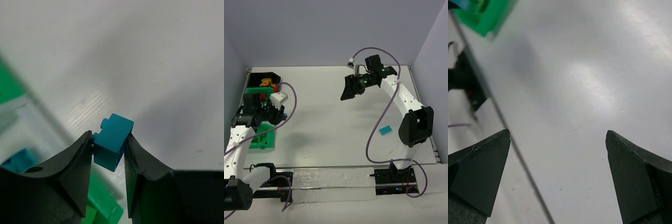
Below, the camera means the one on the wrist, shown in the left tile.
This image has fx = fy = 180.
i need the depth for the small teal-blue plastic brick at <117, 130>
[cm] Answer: 13.2cm
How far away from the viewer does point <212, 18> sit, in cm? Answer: 29.7cm
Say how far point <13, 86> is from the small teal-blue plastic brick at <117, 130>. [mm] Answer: 225mm
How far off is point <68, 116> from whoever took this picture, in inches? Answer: 12.3in
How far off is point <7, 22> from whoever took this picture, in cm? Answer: 31.8cm
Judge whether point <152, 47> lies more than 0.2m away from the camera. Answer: yep
